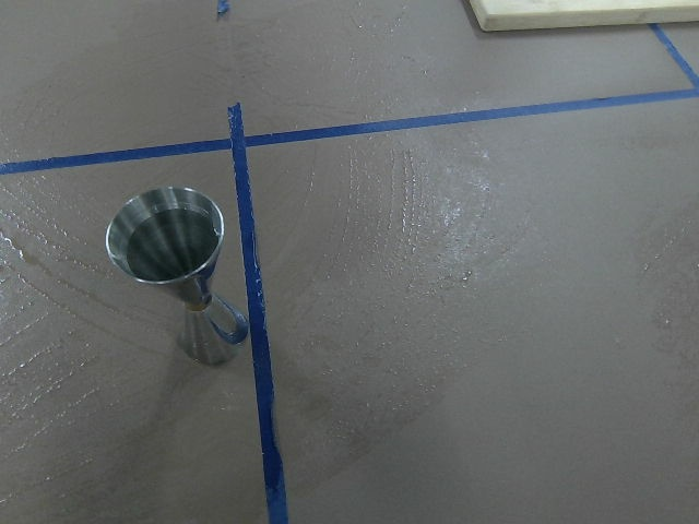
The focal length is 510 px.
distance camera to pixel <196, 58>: 43.1 cm
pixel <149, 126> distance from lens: 39.2 cm
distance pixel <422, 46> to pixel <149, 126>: 24.3 cm
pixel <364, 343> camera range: 31.5 cm
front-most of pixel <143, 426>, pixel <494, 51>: pixel <143, 426>
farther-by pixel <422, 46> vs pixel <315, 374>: 14.7 cm
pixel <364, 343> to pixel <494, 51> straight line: 30.0 cm
